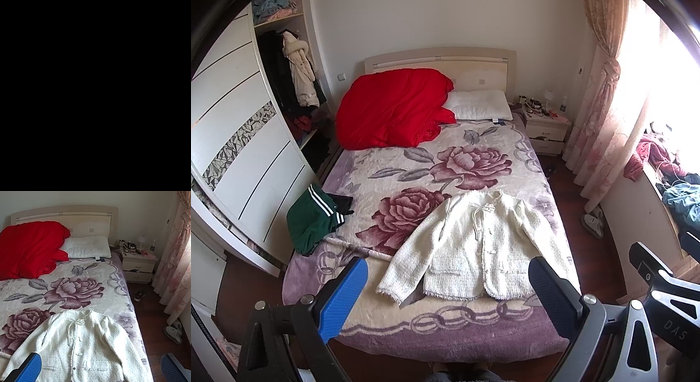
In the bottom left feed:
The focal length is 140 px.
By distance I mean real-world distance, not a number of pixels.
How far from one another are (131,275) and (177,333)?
93.1cm

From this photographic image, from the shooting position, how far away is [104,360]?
67.1 centimetres

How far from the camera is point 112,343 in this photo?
0.72m

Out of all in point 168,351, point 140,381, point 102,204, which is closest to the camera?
point 140,381

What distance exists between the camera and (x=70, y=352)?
0.69 metres

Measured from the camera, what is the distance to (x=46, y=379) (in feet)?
1.83

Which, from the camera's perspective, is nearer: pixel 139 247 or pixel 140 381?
pixel 140 381

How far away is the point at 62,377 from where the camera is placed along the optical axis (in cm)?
58.1

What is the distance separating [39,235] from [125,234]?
108.5cm

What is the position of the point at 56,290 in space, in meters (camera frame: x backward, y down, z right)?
(-1.119, 0.028, -0.313)

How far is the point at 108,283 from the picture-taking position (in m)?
1.21

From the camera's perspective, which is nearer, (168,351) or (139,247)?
(168,351)

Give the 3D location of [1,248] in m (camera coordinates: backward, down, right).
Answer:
(-1.236, -0.452, -0.992)

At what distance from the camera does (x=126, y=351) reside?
716mm

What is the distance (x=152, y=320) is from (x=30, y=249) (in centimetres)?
144.5

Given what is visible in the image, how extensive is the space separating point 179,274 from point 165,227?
844mm

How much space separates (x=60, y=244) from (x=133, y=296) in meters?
1.05

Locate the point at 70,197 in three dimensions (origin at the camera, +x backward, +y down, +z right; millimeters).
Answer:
(-1493, -1113, -312)

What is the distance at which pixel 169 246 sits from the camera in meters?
1.45

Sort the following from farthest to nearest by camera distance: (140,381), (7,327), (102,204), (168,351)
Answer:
(102,204), (168,351), (7,327), (140,381)

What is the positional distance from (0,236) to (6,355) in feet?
4.45

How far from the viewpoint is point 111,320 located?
86.9 centimetres

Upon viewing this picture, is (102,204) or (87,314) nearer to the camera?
(87,314)
